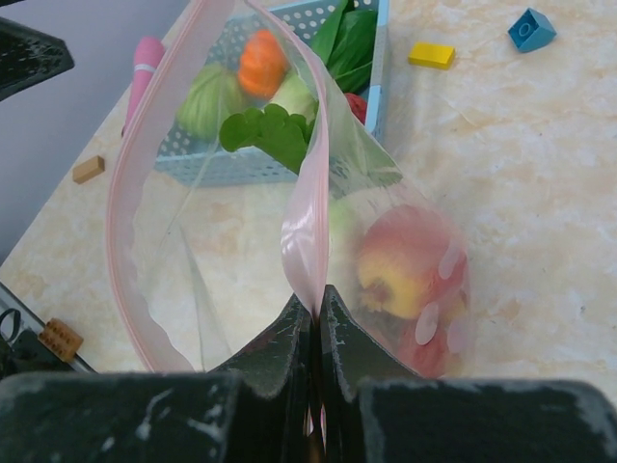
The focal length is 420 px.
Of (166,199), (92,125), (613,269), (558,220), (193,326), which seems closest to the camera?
(613,269)

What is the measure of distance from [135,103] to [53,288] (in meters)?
0.293

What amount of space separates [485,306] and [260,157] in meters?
0.274

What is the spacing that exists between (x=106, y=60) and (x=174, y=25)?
0.440 ft

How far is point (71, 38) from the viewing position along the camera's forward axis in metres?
0.679

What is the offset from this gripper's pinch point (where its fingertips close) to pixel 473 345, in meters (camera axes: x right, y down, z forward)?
(0.144, 0.081, 0.215)

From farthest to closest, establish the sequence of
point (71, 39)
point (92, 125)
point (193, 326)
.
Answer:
point (92, 125) → point (71, 39) → point (193, 326)

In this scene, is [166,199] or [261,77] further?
[166,199]

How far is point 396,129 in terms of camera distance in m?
0.482

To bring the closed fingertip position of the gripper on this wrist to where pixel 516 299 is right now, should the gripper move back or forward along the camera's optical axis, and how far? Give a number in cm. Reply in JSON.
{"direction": "forward", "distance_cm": 21.6}

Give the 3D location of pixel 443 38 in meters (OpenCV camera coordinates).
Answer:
(0.168, -0.239, 0.507)

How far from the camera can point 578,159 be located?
390 millimetres

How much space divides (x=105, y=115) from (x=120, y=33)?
0.143 metres

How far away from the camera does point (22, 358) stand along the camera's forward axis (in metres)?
0.554

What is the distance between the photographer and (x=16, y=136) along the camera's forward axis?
2.203 feet

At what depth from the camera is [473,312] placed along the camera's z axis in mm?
375

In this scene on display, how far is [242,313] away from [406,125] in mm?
283

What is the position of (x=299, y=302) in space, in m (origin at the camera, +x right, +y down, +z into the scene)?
(-0.002, 0.021, 0.122)

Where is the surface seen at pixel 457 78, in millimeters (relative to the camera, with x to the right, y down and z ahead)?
(174, -178, 477)

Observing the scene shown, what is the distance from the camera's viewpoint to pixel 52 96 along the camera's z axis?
0.688m

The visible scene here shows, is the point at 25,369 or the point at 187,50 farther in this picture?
the point at 25,369

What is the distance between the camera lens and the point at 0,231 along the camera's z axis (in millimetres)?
704

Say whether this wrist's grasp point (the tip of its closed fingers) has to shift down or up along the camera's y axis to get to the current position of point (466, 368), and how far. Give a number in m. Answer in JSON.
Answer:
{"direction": "down", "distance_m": 0.099}

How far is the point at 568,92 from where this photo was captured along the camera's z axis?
0.420 metres

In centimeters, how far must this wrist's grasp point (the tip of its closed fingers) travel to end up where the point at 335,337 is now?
5.4

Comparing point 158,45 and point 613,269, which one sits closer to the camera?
point 613,269

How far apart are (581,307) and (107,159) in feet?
2.157
